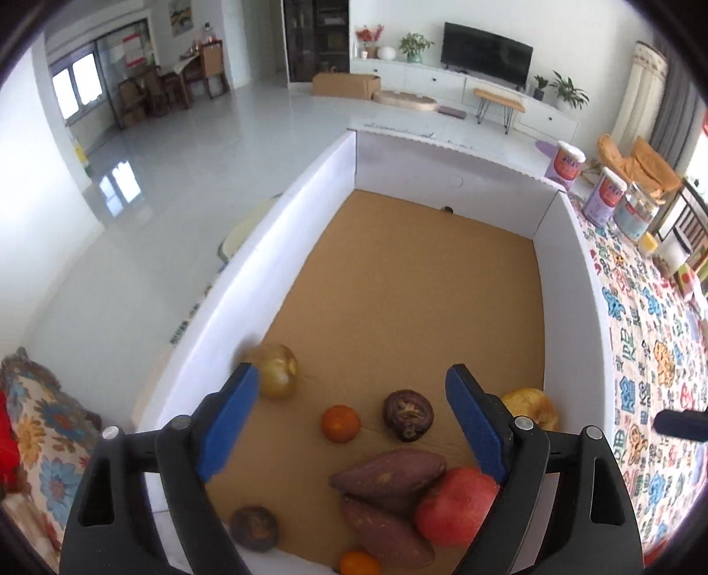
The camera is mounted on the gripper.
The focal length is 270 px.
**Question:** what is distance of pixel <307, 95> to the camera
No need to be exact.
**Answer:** Roughly 231 cm.

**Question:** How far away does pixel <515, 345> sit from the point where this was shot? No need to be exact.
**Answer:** Roughly 25 cm.

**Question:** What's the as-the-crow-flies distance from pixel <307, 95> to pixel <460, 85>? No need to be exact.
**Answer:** Roughly 157 cm.

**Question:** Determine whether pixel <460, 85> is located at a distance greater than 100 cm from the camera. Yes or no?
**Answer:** Yes.

